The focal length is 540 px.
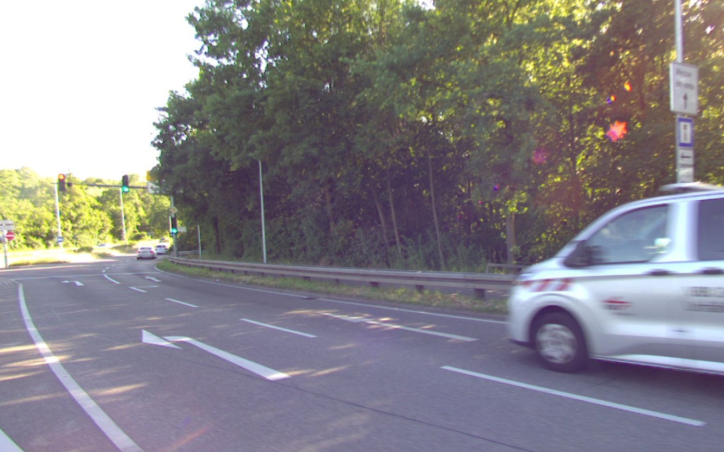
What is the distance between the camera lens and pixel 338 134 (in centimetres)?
1985

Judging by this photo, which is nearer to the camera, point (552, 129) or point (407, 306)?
point (407, 306)

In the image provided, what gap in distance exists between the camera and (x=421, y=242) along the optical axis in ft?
61.4

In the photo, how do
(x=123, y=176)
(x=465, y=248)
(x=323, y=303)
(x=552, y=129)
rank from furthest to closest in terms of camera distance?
(x=123, y=176), (x=465, y=248), (x=552, y=129), (x=323, y=303)

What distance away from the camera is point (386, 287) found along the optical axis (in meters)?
14.4

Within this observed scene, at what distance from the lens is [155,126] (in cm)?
3096

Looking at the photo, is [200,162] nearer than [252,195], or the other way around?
[200,162]

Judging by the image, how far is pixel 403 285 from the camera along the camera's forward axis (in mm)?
13630

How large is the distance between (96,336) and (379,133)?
32.6 ft

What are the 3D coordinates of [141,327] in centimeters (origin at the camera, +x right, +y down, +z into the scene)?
(-408, 185, 1045)

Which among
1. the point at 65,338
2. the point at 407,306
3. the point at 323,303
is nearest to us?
the point at 65,338

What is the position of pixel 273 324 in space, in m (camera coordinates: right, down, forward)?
(-1.65, 1.82, 10.39)

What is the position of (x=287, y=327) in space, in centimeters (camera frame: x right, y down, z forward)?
(-135, 180, 1006)

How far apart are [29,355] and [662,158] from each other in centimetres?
1237

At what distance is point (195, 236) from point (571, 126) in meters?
51.6

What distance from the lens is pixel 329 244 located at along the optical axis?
24.1 metres

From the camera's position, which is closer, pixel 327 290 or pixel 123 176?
pixel 327 290

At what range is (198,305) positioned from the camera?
47.4 ft

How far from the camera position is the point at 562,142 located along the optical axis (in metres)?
15.7

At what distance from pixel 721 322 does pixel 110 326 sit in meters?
10.2

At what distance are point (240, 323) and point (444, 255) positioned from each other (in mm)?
9686

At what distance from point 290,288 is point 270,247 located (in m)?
12.4

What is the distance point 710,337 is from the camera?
460 cm
